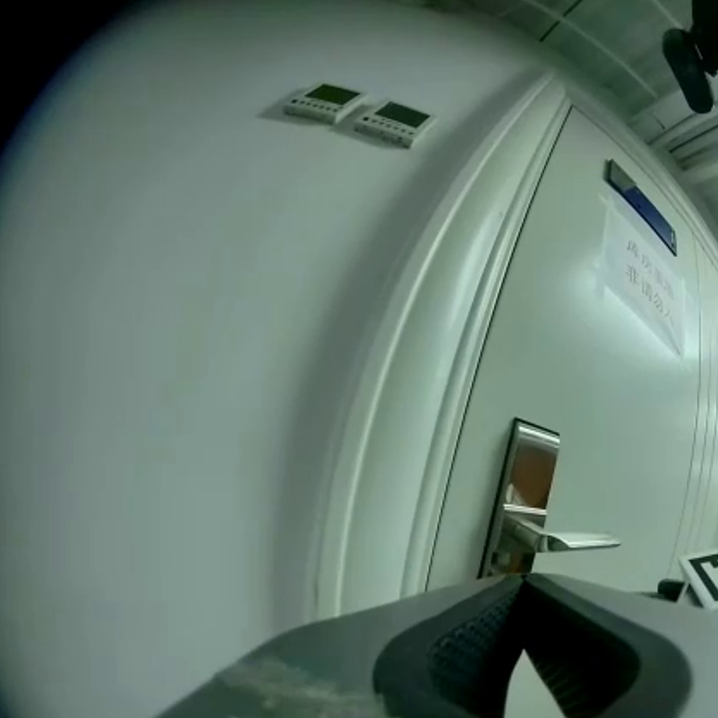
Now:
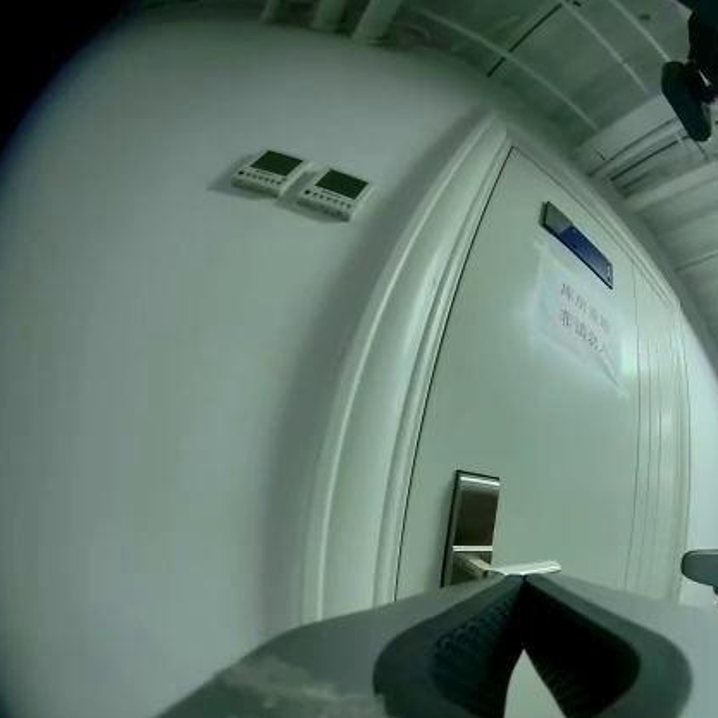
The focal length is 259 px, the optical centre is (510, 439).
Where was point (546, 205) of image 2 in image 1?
[610, 163]
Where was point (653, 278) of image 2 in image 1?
[713, 254]
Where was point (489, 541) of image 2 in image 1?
[543, 504]
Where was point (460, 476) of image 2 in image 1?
[518, 425]
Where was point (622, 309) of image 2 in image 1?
[685, 278]
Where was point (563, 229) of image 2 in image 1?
[628, 188]
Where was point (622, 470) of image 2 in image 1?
[678, 450]
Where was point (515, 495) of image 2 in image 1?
[572, 458]
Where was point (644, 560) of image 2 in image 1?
[688, 551]
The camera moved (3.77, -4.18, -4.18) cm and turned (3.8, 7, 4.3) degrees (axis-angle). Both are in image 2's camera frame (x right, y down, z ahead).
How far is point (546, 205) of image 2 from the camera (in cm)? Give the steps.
Match in image 1: (610, 163)
Lens distortion: too large to triangulate
Estimated depth ≈ 50.7 cm
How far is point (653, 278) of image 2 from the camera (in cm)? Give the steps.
Match in image 1: (713, 254)
Lens distortion: too large to triangulate
Estimated depth ≈ 85.6 cm
